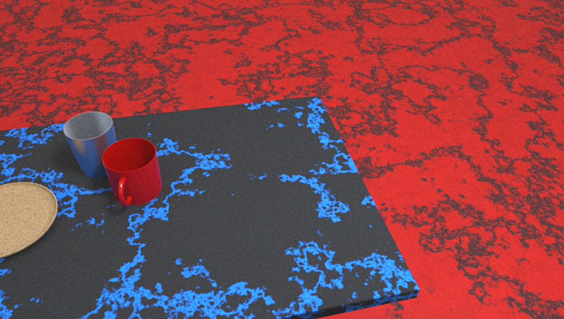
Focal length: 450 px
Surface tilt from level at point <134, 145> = 89°
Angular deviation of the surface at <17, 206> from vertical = 90°
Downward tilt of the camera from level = 42°
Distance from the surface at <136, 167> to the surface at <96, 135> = 4.6 in
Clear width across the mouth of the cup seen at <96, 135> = 3.5 in
